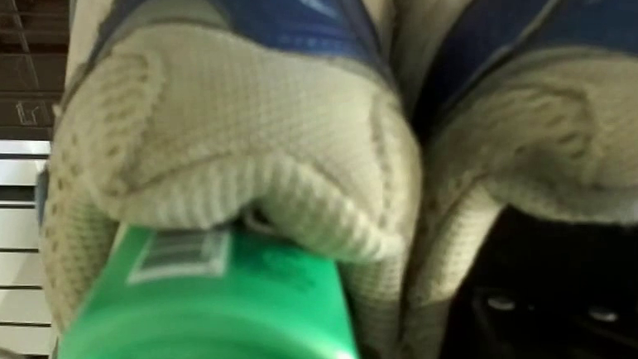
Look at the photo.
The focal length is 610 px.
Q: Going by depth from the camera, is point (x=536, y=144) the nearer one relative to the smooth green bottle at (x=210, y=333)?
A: no
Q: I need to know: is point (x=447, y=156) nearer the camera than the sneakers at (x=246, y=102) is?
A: no
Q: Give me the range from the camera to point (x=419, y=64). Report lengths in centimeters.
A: approx. 15 cm
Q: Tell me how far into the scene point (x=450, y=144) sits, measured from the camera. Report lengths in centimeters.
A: approx. 12 cm
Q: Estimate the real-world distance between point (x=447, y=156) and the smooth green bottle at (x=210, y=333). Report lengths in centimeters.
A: approx. 6 cm
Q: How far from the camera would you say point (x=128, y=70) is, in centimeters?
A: approx. 9 cm
